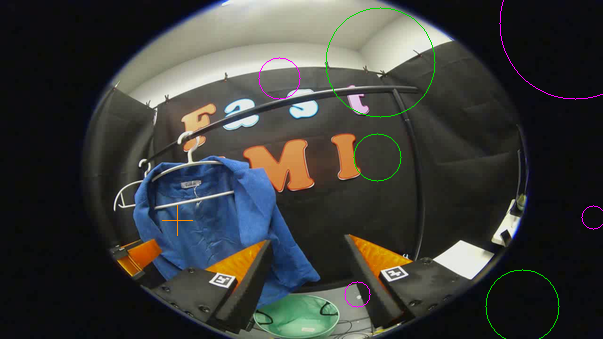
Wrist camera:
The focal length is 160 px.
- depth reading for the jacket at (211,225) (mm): 361
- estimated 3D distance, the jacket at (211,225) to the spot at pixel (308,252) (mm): 740
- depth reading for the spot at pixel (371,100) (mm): 970
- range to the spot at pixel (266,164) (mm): 861
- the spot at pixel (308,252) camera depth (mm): 883
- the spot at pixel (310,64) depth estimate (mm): 1015
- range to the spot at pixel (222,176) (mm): 392
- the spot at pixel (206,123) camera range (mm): 842
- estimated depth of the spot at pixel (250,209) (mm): 351
